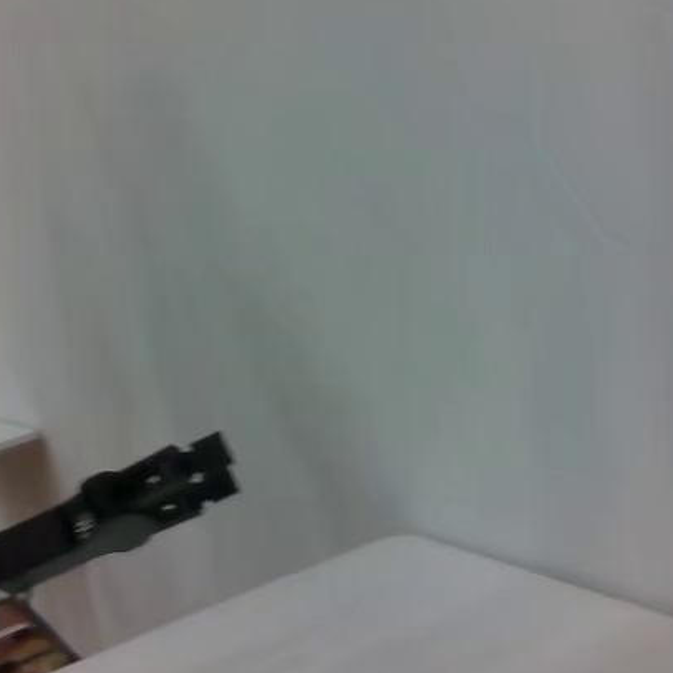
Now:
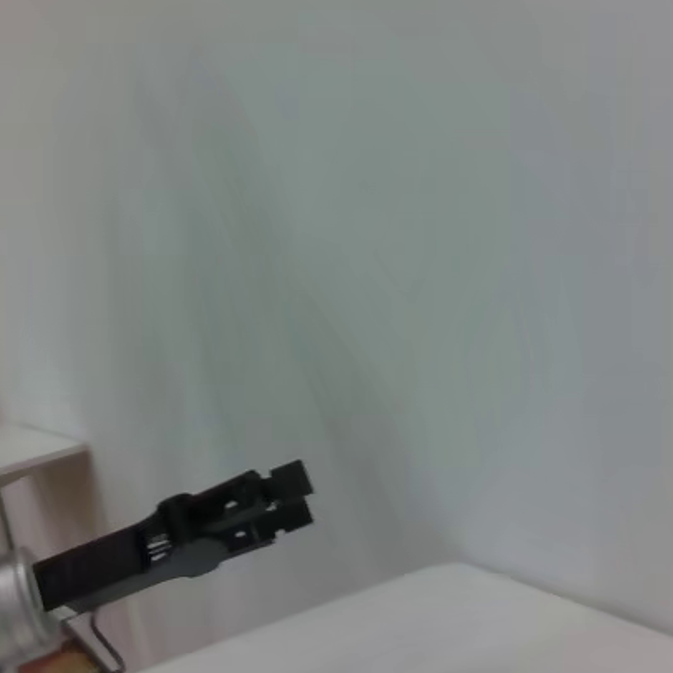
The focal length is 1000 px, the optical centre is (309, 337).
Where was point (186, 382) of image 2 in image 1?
[134, 364]
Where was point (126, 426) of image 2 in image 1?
[78, 411]
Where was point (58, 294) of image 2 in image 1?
[4, 280]
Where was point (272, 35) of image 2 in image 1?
[202, 13]
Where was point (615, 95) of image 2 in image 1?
[532, 66]
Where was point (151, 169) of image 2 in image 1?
[89, 152]
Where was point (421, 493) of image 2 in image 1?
[365, 465]
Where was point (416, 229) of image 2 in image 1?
[350, 205]
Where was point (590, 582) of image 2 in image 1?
[527, 544]
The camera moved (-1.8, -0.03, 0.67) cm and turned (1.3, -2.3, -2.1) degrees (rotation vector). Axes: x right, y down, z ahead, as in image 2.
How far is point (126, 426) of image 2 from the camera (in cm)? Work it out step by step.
In image 1: (78, 411)
Lens distortion: small
Corrected for the turn = (78, 411) rotated by (-1.3, 2.3, 2.1) degrees = (117, 425)
Disparity in x = 117 - 126 = -9 px, too small to triangulate
Depth ≈ 160.1 cm
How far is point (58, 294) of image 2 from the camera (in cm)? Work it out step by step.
In image 1: (4, 280)
Lens distortion: small
Corrected for the turn = (4, 280) rotated by (-1.3, 2.3, 2.1) degrees = (50, 293)
Disparity in x = 50 - 58 = -8 px, too small to triangulate
Depth ≈ 180.3 cm
